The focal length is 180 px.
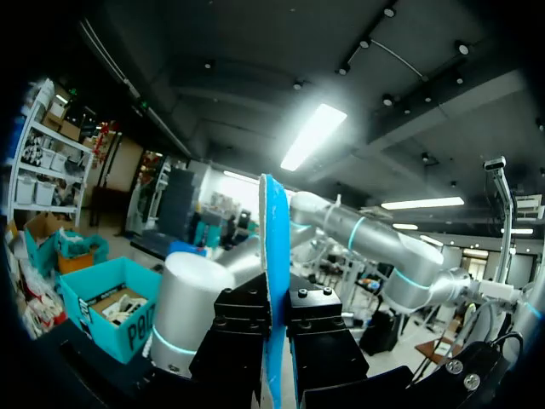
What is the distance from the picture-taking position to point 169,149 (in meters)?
3.819

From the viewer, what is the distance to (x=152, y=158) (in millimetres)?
3461

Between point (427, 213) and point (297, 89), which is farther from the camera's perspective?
point (427, 213)

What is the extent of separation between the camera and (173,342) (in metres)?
0.137

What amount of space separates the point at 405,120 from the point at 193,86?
3007mm

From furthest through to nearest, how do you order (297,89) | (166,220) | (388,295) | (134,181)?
(134,181), (297,89), (166,220), (388,295)

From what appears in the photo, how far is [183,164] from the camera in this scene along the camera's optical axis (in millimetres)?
4358

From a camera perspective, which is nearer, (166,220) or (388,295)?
(388,295)

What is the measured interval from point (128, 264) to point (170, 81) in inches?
122.58

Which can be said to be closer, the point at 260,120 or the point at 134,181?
the point at 260,120

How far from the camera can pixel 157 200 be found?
3511 millimetres

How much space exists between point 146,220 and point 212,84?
320.8 centimetres

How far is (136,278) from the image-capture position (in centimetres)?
55.9

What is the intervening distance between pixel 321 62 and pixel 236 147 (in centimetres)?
332.0

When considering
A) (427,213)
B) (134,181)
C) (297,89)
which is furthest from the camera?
(427,213)

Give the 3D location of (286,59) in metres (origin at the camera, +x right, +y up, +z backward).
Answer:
(0.106, 1.777, -1.584)

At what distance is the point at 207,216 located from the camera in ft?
6.181

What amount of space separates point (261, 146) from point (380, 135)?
2658mm

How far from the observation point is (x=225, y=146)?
445.7 cm

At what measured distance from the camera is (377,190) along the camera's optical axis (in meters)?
4.004

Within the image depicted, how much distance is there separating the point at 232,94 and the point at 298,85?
98.6 centimetres

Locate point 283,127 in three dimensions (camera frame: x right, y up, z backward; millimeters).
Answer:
(98, 1449, -2963)

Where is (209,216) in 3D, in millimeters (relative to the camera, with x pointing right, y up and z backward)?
(-756, -74, -1891)
